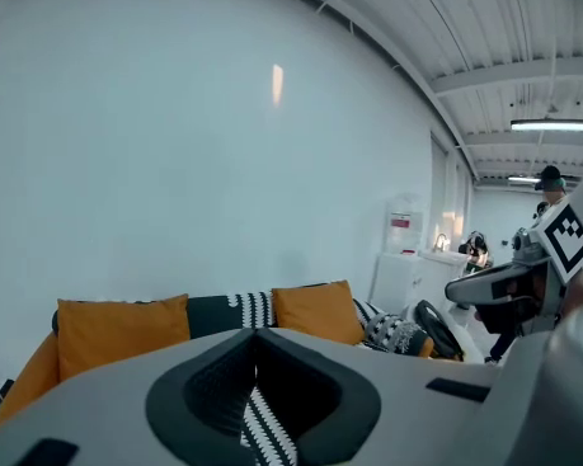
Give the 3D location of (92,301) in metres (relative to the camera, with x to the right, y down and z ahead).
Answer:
(-0.792, 0.284, 0.492)

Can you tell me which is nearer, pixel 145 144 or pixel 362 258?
pixel 145 144

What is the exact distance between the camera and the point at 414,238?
1.39 meters

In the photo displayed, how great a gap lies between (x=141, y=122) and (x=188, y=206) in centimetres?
40.3

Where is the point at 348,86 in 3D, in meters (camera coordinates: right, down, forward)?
(0.442, -1.020, 1.190)

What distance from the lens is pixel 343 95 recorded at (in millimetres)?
1164

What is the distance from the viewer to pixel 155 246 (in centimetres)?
64.5

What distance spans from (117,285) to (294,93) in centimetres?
128.3

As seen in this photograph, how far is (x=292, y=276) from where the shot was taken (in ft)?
3.50

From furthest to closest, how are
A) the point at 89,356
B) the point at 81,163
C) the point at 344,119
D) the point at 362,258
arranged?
1. the point at 362,258
2. the point at 344,119
3. the point at 81,163
4. the point at 89,356

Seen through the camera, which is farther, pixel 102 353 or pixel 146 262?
pixel 146 262

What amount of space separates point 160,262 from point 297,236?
2.275 ft

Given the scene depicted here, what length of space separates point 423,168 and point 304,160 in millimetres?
1689

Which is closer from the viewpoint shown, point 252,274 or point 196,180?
point 196,180

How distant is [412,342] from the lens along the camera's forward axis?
0.83 m

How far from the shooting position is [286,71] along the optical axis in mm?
903

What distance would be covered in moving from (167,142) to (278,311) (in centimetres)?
89.4

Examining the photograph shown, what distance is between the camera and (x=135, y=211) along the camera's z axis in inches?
23.05

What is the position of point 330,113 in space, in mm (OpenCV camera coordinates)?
(266, -735, 1105)

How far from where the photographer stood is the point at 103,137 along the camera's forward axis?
47.2 cm

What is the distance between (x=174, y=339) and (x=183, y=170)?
657 millimetres

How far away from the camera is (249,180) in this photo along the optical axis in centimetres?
85.2

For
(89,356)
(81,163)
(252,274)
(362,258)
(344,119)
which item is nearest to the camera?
(89,356)
